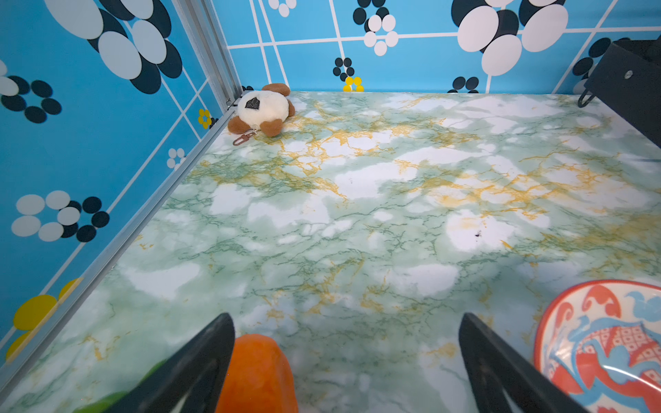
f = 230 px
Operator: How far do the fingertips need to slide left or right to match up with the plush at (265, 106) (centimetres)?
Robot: left: 10.2
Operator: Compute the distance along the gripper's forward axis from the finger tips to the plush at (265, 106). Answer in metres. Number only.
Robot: 0.265
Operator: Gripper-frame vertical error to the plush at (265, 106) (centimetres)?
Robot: up: 4.7
